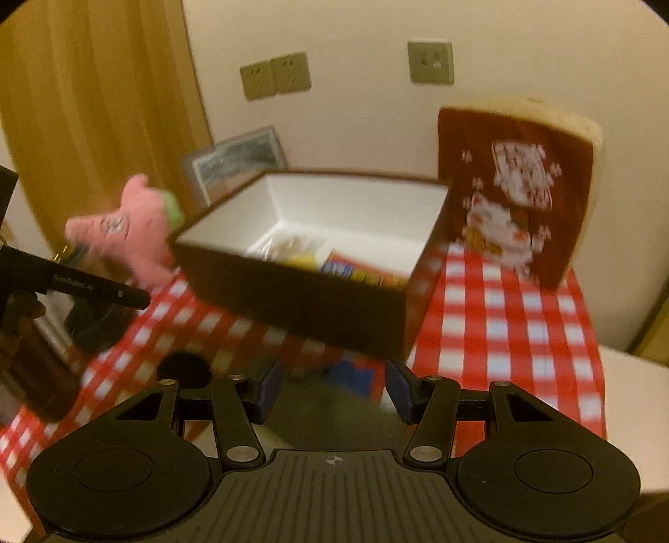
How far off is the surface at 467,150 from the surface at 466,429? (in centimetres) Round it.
~34 centimetres
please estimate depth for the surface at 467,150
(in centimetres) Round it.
~37 centimetres
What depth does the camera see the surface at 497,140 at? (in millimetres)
~321 millimetres
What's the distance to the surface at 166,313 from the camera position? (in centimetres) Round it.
~45 centimetres
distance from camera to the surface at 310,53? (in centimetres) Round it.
~51 centimetres
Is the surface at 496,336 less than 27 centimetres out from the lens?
nope
